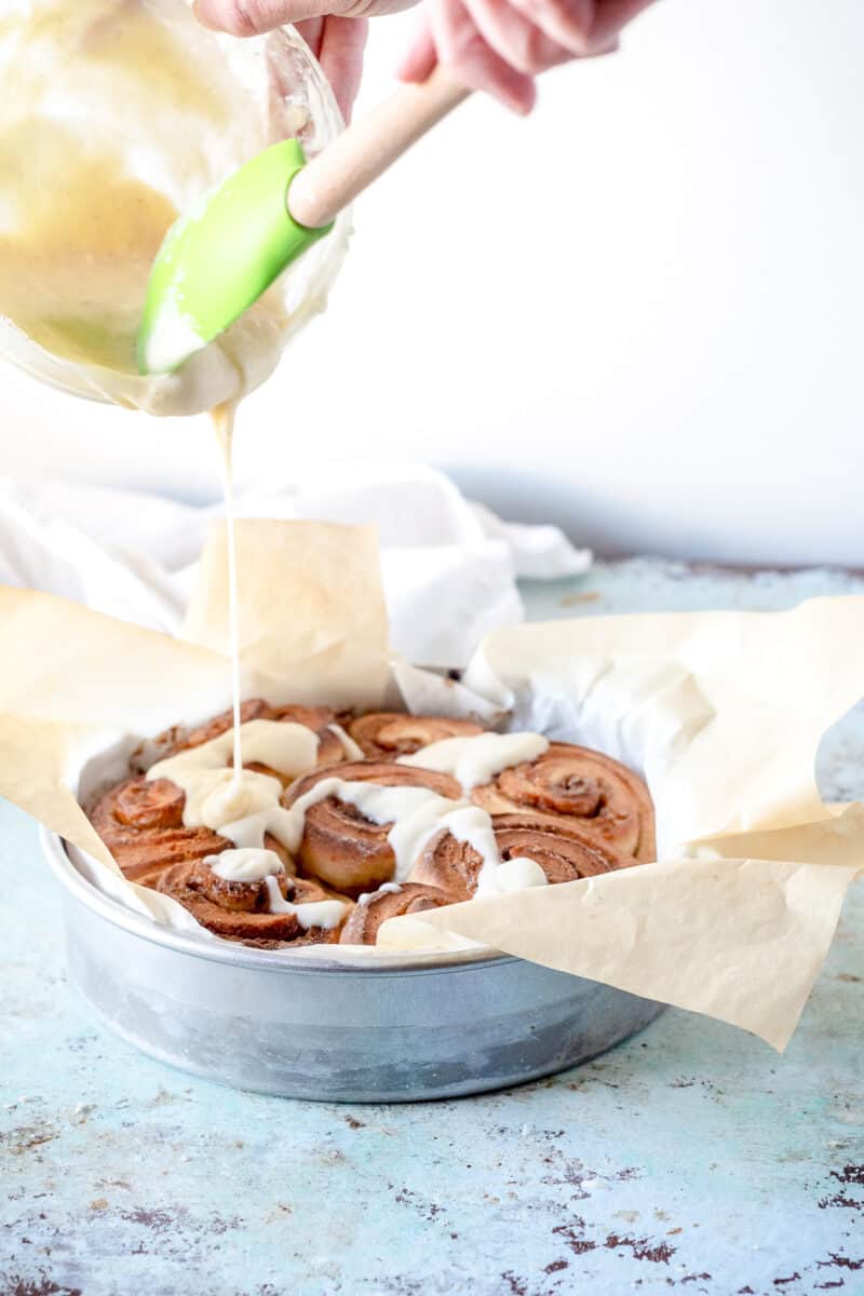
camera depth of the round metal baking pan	822 millimetres
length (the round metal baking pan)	216 millimetres
